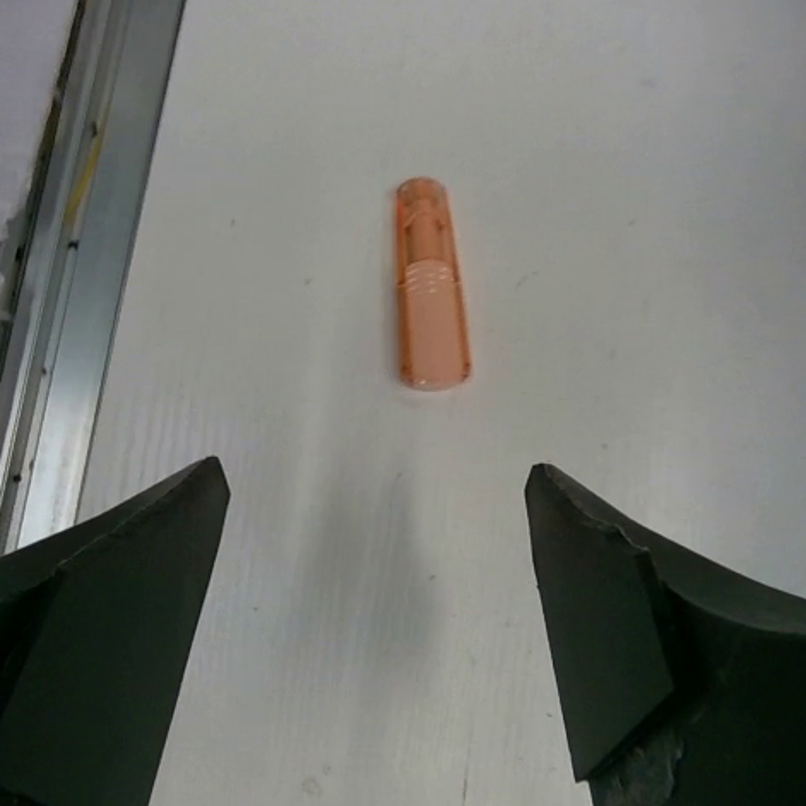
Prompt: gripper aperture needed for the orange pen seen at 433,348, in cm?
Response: 2.5cm

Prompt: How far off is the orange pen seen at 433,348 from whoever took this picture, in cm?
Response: 25.4cm

